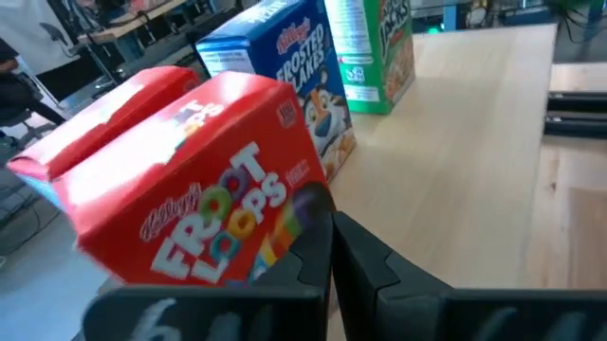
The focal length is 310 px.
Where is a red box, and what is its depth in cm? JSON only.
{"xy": [194, 198], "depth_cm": 8.9}
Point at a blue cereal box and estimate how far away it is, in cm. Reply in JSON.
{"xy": [272, 43], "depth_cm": 15.5}
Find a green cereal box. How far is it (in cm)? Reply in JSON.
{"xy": [370, 23], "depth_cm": 22.1}
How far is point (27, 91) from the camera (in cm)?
199.0
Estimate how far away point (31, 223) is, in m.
2.198
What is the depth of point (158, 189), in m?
0.081
